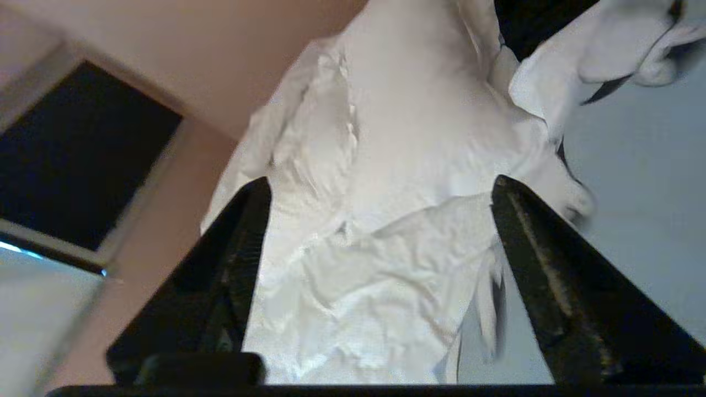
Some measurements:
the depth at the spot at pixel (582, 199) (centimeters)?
~48.2 centimeters
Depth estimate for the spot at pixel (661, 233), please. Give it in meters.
~0.375 meters
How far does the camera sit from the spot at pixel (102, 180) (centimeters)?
~210.4 centimeters
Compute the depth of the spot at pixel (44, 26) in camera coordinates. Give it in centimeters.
~212.4 centimeters
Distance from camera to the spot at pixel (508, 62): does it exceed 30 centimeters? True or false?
true
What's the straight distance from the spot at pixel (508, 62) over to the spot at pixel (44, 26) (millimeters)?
~2703 millimeters
